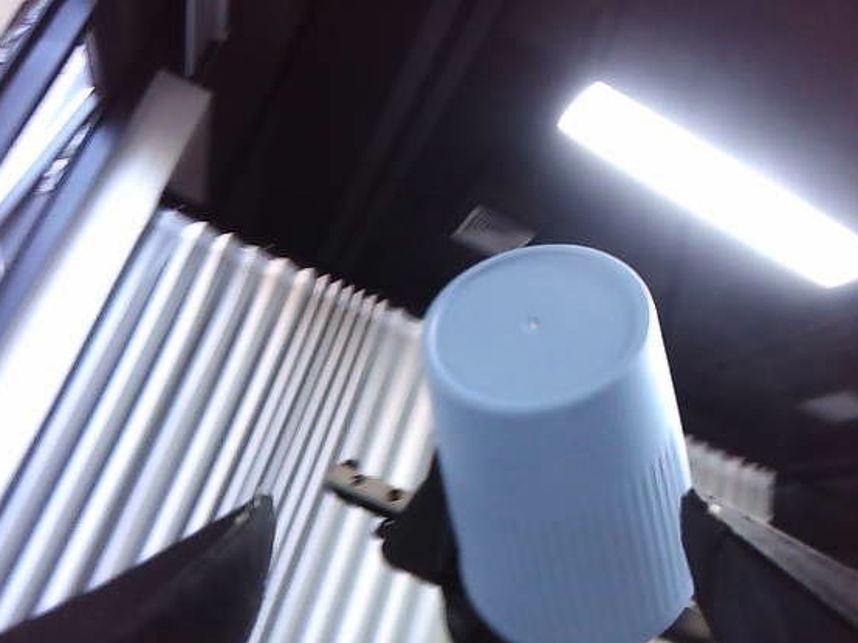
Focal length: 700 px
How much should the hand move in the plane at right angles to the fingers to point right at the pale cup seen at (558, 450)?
0.7 in right / 0.1 in up
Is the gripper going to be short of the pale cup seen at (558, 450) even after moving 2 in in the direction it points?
No
